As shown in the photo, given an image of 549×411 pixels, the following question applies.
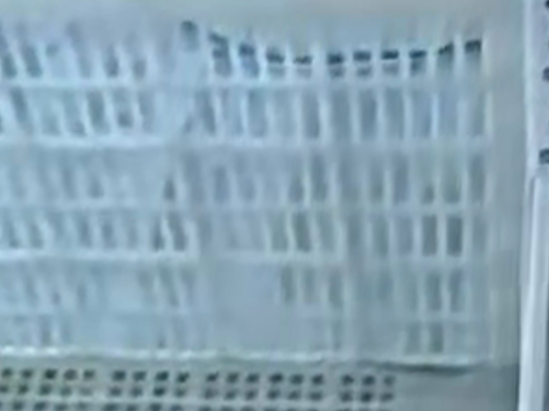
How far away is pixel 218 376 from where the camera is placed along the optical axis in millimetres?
1280

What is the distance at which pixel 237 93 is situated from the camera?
109.0 centimetres

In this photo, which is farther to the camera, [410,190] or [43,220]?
[43,220]

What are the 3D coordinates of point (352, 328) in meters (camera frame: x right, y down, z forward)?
(0.068, 0.107, 1.267)

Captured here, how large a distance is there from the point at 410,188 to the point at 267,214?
5.05 inches

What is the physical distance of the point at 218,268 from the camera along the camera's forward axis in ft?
4.077

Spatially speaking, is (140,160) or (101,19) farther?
(140,160)

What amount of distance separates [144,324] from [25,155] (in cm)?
20.7

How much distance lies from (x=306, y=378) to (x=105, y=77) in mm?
334

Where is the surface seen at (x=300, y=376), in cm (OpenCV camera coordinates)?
(2.3, 14.9, 126.7)

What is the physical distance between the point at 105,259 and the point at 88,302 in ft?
0.193

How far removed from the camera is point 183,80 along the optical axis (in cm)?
108.5

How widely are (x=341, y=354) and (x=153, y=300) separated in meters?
0.172

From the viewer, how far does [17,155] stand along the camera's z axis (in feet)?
3.913

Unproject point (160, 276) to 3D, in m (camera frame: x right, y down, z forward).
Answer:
(-0.097, 0.061, 1.269)

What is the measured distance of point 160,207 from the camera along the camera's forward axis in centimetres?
120.6

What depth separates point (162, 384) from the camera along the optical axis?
4.219ft

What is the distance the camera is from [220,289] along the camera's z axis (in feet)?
4.132

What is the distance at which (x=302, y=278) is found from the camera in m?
1.240

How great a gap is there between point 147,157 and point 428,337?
0.285 metres
